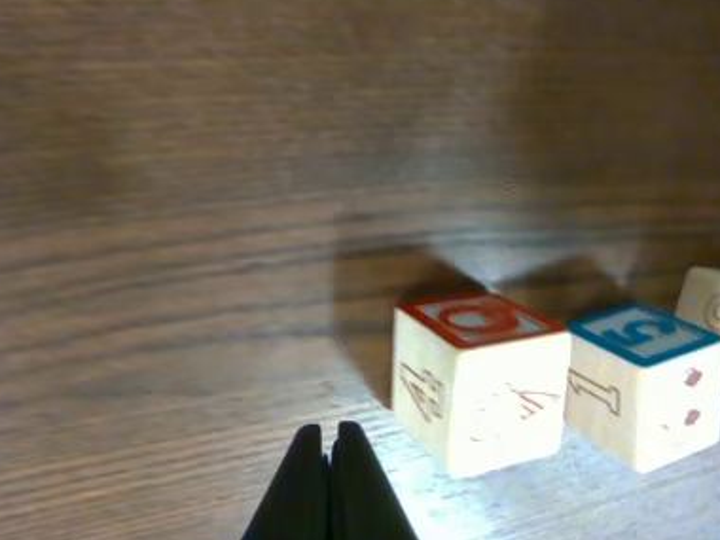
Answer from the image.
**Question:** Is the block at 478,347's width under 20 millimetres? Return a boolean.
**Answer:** false

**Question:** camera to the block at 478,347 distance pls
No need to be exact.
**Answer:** 13 centimetres

